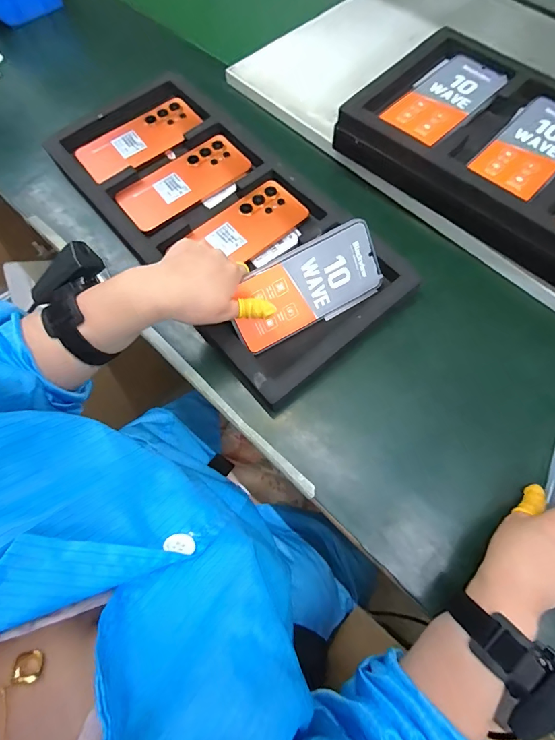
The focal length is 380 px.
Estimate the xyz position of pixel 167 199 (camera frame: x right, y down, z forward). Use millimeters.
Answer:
(-140, -217, 488)

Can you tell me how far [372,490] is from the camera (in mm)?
412

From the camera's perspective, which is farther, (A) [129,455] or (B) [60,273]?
(B) [60,273]

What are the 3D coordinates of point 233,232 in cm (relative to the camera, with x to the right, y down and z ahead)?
(-5.4, -16.7, 46.9)

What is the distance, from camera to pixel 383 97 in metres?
0.46

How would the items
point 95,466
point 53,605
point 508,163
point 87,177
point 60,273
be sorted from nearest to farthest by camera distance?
point 53,605 → point 95,466 → point 60,273 → point 508,163 → point 87,177

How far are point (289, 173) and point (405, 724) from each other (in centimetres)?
54.2

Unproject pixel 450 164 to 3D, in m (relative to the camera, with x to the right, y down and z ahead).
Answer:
(0.184, -0.219, 0.409)

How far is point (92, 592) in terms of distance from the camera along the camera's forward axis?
200 millimetres

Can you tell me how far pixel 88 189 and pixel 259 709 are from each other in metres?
0.55

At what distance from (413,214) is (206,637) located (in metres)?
0.49

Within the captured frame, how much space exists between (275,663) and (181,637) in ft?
0.19

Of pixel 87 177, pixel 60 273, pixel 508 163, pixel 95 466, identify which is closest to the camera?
pixel 95 466

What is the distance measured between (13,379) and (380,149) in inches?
17.30

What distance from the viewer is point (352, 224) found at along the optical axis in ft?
1.31

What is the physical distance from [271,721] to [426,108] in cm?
57.8

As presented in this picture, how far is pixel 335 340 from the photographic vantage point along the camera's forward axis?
0.40 m

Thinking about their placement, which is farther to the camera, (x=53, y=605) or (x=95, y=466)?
(x=95, y=466)

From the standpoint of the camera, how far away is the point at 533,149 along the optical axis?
430 millimetres

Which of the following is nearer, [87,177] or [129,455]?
[129,455]

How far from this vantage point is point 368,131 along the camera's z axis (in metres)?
0.45

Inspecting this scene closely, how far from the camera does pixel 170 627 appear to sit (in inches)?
8.48

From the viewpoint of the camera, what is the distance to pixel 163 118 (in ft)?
1.77
